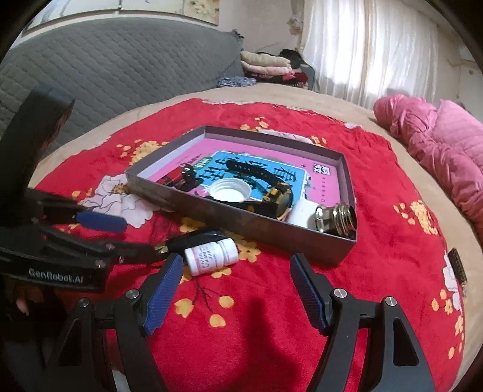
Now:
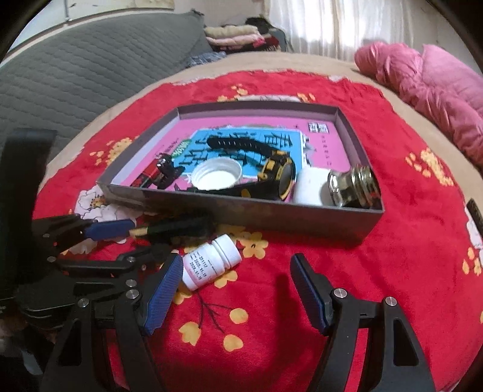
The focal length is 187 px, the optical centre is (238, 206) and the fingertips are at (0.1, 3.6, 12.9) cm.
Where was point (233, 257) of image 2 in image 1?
[232, 257]
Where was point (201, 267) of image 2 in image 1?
[207, 258]
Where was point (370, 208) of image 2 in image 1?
[345, 237]
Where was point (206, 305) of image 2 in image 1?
[201, 288]
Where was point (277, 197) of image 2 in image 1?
[274, 217]
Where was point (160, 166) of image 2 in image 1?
[184, 174]
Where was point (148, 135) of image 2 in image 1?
[175, 144]
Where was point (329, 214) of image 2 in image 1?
[312, 236]
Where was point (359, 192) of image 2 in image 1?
[337, 223]
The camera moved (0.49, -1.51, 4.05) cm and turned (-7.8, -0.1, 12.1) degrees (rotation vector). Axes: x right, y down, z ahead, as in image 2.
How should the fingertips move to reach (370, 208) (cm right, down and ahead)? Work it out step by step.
Same point in image 1: (345, 237)
Lens distortion: too large to triangulate
Depth by eye ≈ 11.3 cm
Right of the camera ≈ 9.8 cm
Down from the camera ≈ 0.1 cm
From the fingertips = (right, down, depth) − fingertips = (9.8, 0.1, 11.3) − (0.1, 3.6, 12.9) = (9.7, -3.5, -1.6) cm
If I closed now, would that point be between the fingertips? no
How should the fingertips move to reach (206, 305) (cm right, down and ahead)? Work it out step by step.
Same point in image 1: (201, 288)
Lens distortion: large, but it mostly cancels out here
With the camera's turn undone = (201, 288) rotated by (7.8, 0.1, -12.1) degrees = (218, 265)
Disparity in y = 265 − 305 = -40 px
Pixels from centre = 265 − 206 = 59 px
Depth = (focal length × move down − pixels from centre × move ahead) ÷ disparity = (187 × (-1.51) − 59 × 4.05) ÷ (-40) = (-282.37 − 238.95) ÷ (-40) = -521.32 ÷ (-40) = 13.0 cm
Right of the camera ≈ -2.5 cm
Down from the camera ≈ 7.7 cm
From the fingertips = (right, down, depth) − fingertips = (-2.5, 7.7, 13.0) − (0.1, 3.6, 12.9) = (-2.6, 4.1, 0.1) cm
If I closed now, would that point be between the fingertips? no
